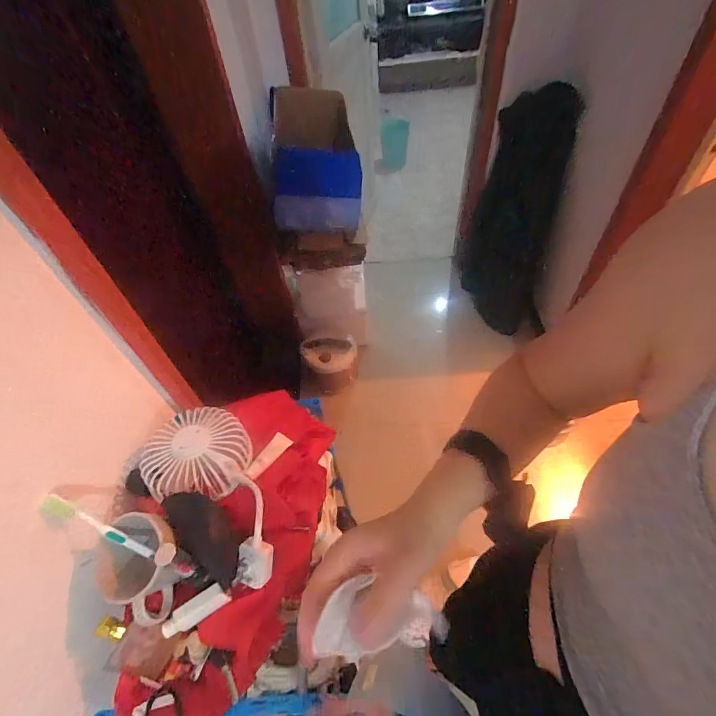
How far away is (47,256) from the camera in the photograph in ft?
1.458

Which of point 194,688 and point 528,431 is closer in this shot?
point 528,431

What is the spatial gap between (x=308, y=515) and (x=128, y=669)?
0.866 ft

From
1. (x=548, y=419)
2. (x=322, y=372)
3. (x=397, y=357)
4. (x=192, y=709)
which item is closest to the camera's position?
(x=548, y=419)

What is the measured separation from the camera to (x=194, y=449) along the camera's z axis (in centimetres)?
52.1

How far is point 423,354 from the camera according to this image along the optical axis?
7.124 ft

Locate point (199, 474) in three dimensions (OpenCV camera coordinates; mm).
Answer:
(-214, 157, 513)

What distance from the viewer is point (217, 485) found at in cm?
51.6

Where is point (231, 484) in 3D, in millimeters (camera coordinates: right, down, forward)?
(-175, 175, 526)

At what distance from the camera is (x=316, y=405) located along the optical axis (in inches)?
26.10

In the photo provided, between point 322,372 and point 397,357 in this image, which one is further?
point 397,357

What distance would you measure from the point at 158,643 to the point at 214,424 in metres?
0.262

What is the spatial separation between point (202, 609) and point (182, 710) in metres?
0.097

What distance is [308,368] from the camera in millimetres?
1710

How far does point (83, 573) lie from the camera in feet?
1.556

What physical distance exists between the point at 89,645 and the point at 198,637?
144 millimetres

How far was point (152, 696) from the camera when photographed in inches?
16.51

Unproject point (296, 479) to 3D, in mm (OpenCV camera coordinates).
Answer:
(-83, 165, 516)

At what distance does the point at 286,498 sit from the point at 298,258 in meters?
1.053

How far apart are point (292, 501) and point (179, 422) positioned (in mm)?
207

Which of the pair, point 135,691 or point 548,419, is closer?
point 548,419

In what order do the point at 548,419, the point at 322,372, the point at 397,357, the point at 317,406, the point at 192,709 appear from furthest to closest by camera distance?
the point at 397,357, the point at 322,372, the point at 317,406, the point at 192,709, the point at 548,419

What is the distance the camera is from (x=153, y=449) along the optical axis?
524 mm
